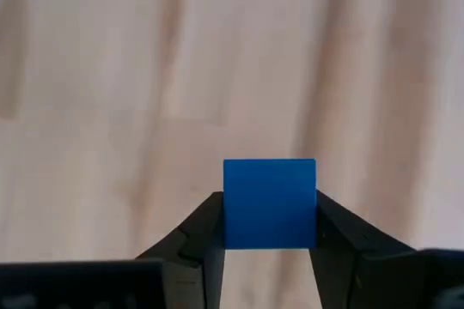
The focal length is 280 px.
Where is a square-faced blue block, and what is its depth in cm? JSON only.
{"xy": [270, 193], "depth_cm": 9.2}
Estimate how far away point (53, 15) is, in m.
0.172
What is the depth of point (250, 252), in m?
0.180
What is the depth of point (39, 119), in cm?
17.3
